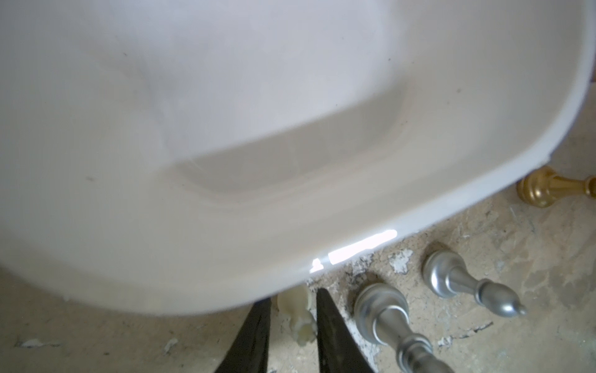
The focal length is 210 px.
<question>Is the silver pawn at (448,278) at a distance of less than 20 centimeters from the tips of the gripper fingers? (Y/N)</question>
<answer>Y</answer>
